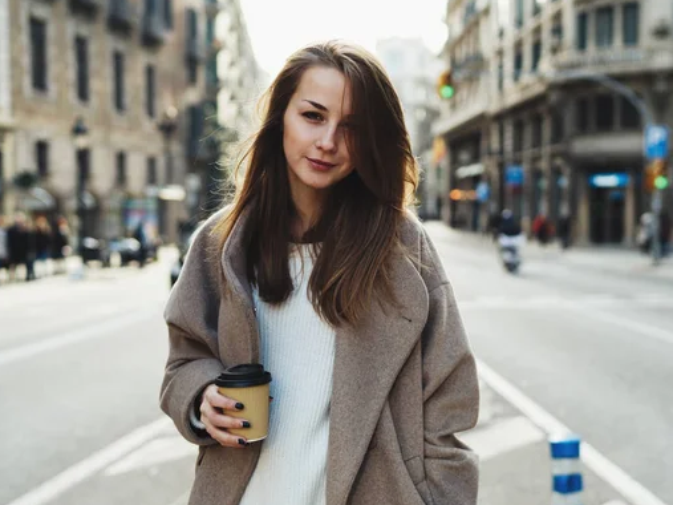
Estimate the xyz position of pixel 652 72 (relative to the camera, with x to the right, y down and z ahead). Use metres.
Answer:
(14.65, -8.34, 37.14)

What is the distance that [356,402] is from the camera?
5.83ft

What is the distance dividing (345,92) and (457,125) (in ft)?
207

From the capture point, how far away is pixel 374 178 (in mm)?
1925

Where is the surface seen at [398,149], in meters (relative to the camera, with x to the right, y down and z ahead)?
(0.15, -0.25, 1.95)

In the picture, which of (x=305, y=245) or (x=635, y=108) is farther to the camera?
(x=635, y=108)

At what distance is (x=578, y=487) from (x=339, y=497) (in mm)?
1678

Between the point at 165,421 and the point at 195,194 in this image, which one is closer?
the point at 165,421

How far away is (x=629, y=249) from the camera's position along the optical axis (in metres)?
36.2

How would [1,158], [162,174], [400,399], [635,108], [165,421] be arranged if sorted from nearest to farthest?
[400,399] → [165,421] → [1,158] → [635,108] → [162,174]

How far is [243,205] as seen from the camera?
2039 mm

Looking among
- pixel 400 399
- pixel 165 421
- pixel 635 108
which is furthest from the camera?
pixel 635 108

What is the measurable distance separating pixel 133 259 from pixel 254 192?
26.9 meters

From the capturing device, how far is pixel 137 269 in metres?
27.2

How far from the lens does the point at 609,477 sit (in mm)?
4940

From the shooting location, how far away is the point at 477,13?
5851 cm

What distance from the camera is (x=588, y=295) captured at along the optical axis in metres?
16.5

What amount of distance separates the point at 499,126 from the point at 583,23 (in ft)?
46.6

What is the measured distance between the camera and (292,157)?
1.92 metres

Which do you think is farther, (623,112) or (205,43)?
(205,43)

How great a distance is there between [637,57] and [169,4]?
25911 mm

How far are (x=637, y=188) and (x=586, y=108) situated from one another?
15.3ft

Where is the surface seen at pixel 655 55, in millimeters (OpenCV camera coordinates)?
(14768, -9140, 37152)
